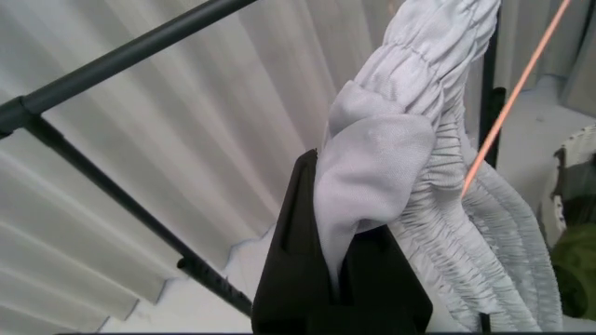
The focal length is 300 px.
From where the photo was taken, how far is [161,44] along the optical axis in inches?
14.90

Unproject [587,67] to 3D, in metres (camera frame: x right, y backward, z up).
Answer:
(1.239, -1.278, 0.435)

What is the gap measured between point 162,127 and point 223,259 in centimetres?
74.1

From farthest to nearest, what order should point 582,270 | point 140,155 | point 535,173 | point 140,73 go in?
point 535,173, point 140,155, point 140,73, point 582,270

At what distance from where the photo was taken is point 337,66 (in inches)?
44.19

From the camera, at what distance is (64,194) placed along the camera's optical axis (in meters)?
1.044

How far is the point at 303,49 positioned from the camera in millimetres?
1049

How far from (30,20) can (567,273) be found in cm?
135.0

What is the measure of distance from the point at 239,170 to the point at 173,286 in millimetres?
737

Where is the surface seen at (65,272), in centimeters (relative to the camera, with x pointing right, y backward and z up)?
(-95.7, -123.8, -42.8)

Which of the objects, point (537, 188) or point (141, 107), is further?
point (537, 188)

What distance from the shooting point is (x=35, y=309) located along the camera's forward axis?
1.291m

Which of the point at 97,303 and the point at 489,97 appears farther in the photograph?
the point at 97,303

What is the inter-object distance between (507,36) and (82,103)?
1.627 meters

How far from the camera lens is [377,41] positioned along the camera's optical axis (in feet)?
3.617

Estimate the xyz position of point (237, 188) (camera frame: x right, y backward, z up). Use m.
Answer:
(-0.256, -1.307, -0.084)

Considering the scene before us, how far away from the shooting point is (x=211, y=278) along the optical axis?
677mm

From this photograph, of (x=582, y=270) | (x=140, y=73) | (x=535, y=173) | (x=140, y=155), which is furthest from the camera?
(x=535, y=173)

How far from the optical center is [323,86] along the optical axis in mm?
1142

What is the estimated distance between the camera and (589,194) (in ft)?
3.167

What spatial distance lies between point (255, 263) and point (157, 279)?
0.504 m

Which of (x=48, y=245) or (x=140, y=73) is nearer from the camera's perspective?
(x=140, y=73)

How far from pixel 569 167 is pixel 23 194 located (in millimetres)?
1743
